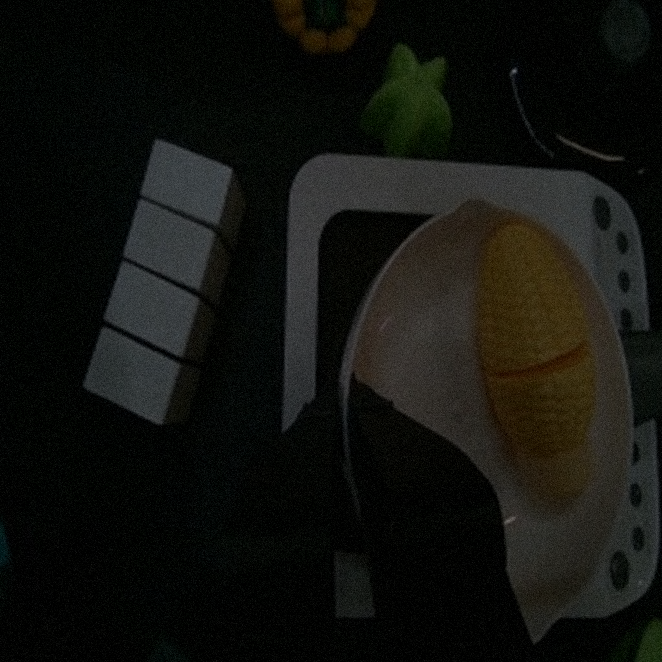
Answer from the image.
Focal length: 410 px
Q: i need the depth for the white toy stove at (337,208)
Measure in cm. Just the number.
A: 18.0
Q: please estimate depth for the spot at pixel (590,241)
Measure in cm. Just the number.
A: 18.8
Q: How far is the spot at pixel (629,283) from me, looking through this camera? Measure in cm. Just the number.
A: 19.3
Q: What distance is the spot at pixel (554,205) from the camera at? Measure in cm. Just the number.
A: 18.8
